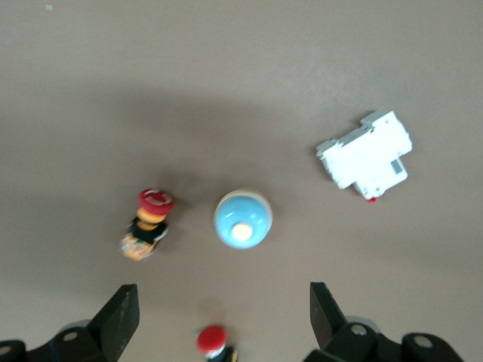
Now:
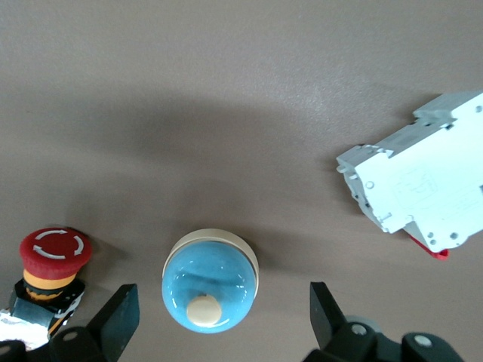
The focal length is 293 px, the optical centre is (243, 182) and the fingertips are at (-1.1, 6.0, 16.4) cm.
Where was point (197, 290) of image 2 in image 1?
[237, 221]
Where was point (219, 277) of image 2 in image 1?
[249, 214]
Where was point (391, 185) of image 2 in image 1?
[342, 161]
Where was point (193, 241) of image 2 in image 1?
[233, 196]
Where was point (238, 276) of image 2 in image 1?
[260, 214]
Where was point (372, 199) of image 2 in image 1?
[332, 170]
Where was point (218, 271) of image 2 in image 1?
[248, 211]
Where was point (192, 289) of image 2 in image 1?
[235, 220]
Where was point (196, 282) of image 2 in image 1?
[237, 217]
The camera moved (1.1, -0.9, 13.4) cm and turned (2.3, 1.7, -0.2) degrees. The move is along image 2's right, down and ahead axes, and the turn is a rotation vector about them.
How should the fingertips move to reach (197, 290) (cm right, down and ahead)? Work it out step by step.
In image 1: (237, 221)
Lens distortion: small
With the camera's turn undone = (237, 221) rotated by (-2.3, -1.7, 0.2) degrees = (228, 233)
Disparity in y = 233 - 290 = -57 px
Pixels from centre = 233 - 182 = 51 px
Depth = (focal length · move down - pixels from centre · move ahead) / disparity = (293 · (-0.9) - 51 · 13.4) / (-57) = (-263.7 - 683.4) / (-57) = -947.1 / (-57) = 16.6 cm
Right of the camera = (x - centre x) · depth / focal length = (197 - 243) · 16.6 / 293 = -2.6 cm
Down from the camera = (y - centre y) · depth / focal length = (290 - 182) · 16.6 / 293 = 6.1 cm
From the fingertips = (right, down, depth) - fingertips = (-2.6, 6.1, 16.6) - (-1.1, 6.0, 16.4) = (-1.5, 0.1, 0.2) cm
Between the fingers? yes
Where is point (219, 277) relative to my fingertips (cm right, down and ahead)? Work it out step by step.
In image 1: (249, 214)
Lens distortion: small
With the camera's turn undone = (249, 214) rotated by (-2.3, -1.7, 0.2) degrees = (240, 226)
Disparity in y = 226 - 277 = -51 px
Pixels from centre = 226 - 182 = 44 px
Depth = (focal length · move down - pixels from centre · move ahead) / disparity = (293 · (-0.9) - 44 · 13.4) / (-51) = (-263.7 - 589.6) / (-51) = -853.3 / (-51) = 16.7 cm
Right of the camera = (x - centre x) · depth / focal length = (219 - 243) · 16.7 / 293 = -1.4 cm
Down from the camera = (y - centre y) · depth / focal length = (277 - 182) · 16.7 / 293 = 5.4 cm
From the fingertips = (right, down, depth) - fingertips = (-1.4, 5.4, 16.7) - (-1.1, 6.0, 16.4) = (-0.3, -0.6, 0.3) cm
Between the fingers? yes
